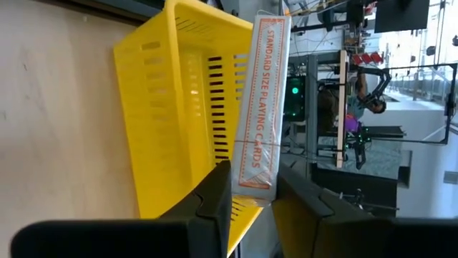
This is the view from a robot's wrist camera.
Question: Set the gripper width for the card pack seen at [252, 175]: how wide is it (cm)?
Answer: 1.7

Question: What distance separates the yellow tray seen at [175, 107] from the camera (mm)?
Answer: 105

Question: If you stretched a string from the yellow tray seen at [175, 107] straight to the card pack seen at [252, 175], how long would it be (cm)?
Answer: 4.6

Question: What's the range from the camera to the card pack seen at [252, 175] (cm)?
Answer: 9.1

